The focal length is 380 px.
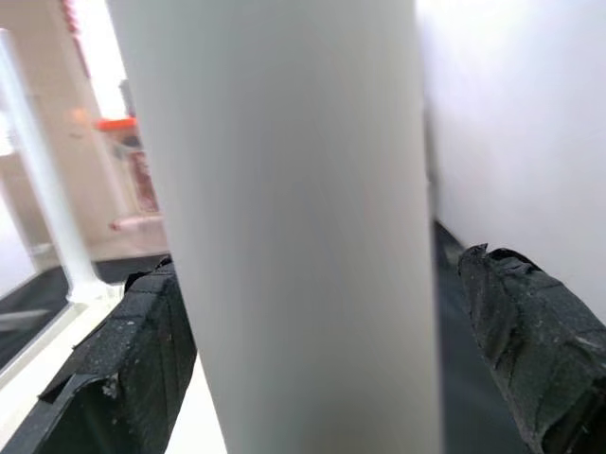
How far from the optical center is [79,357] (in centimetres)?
6.3

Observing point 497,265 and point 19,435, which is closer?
point 19,435

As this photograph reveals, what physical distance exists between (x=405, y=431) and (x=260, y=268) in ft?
0.14

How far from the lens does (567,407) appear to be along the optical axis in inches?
2.44

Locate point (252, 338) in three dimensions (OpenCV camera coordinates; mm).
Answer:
(-8, 19, 64)

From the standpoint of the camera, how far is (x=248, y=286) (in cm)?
6.1

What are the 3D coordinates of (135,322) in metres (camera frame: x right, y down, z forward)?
(-0.030, 0.018, 0.068)

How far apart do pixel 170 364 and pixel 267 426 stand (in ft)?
0.07

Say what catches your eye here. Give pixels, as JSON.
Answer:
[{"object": "leg", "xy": [285, 228]}]

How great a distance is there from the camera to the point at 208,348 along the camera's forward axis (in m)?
0.07

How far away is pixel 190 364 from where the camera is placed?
0.08 meters

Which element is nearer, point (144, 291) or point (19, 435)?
point (19, 435)

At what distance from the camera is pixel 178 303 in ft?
0.25

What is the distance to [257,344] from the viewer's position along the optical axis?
64mm

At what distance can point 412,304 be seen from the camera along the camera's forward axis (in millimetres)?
67

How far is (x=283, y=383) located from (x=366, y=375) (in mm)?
14

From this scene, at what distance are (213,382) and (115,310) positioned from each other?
2.3cm
